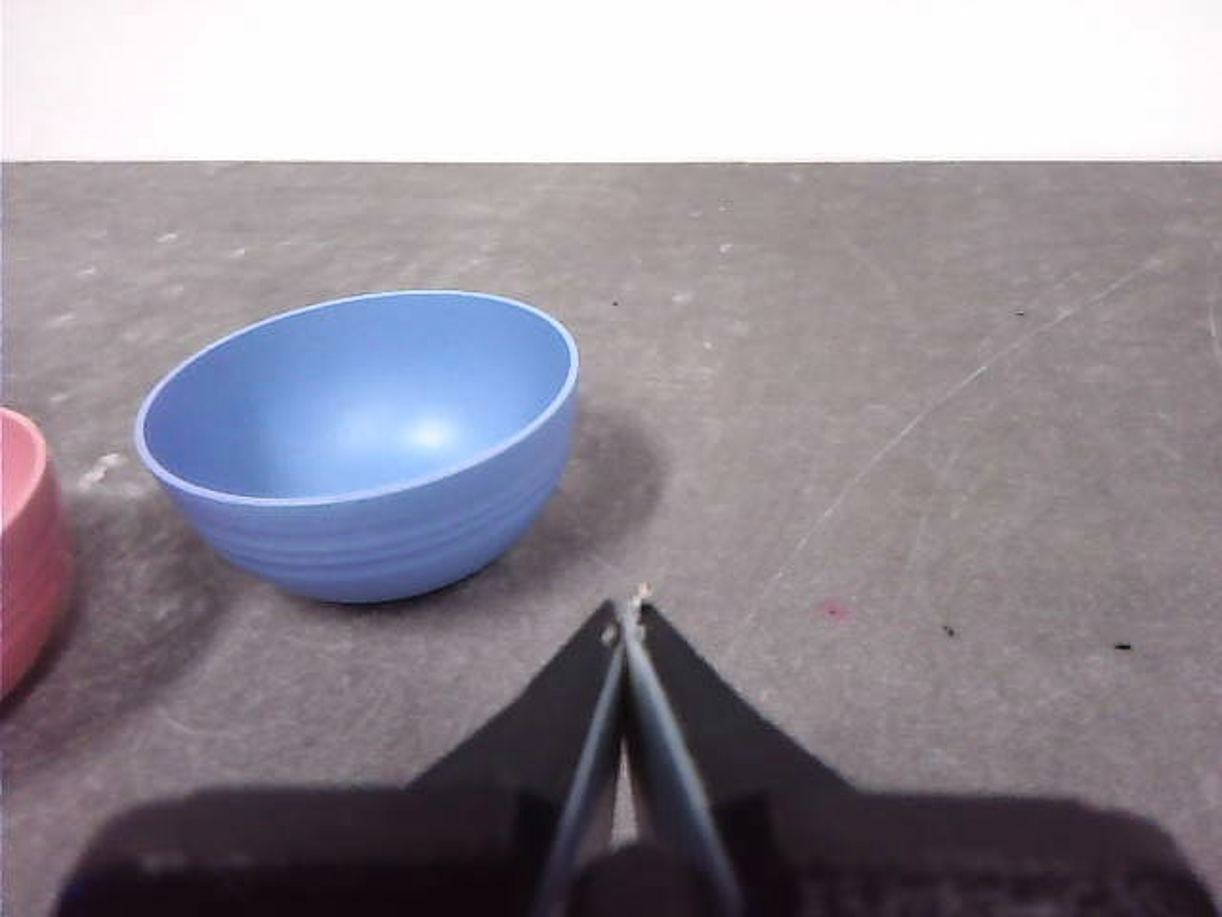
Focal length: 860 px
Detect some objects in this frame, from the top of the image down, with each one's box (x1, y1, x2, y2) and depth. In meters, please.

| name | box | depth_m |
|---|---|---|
| blue bowl | [136, 290, 579, 602] | 0.364 |
| pink bowl | [0, 409, 71, 695] | 0.252 |

